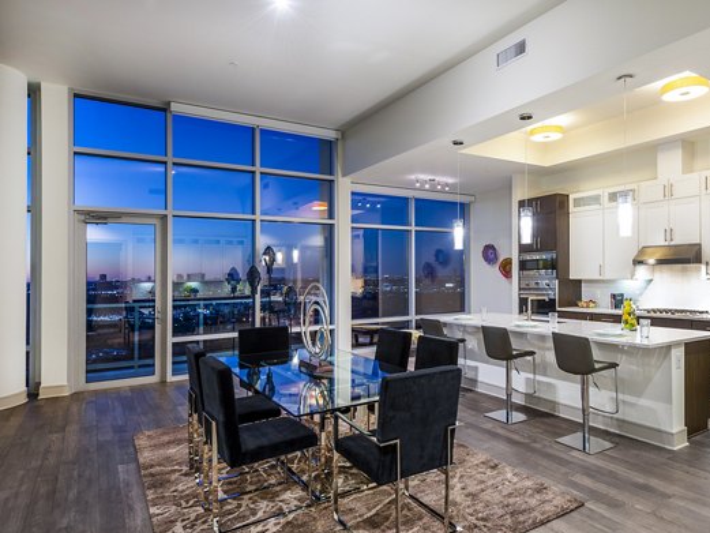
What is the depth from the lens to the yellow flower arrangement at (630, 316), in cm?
426.6
